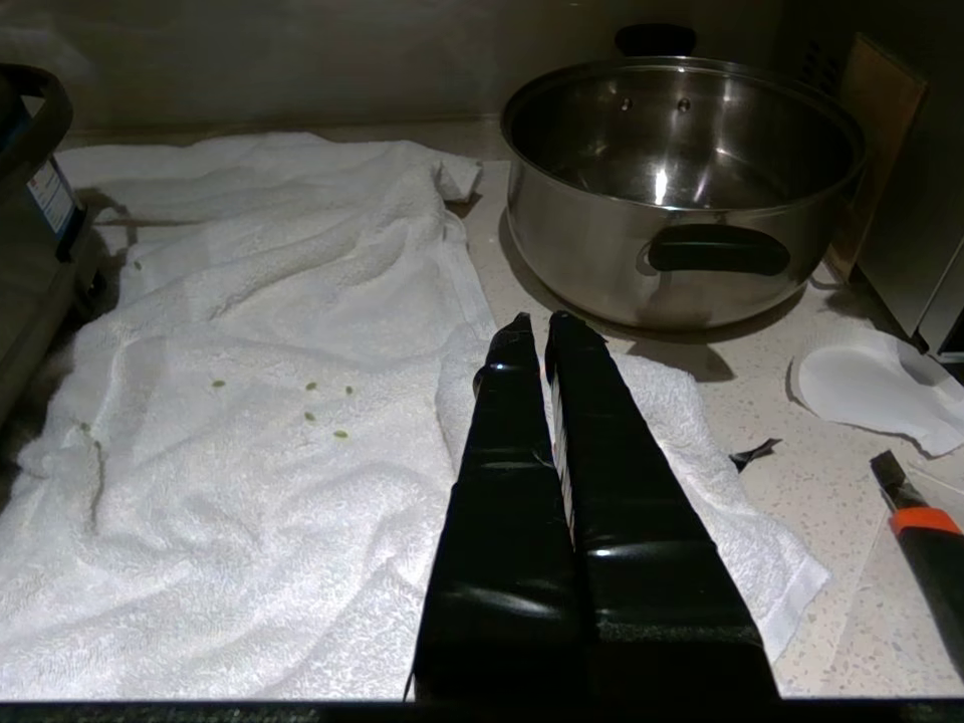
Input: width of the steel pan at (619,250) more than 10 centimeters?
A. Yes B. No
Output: A
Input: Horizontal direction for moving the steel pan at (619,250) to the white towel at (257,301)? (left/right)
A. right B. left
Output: B
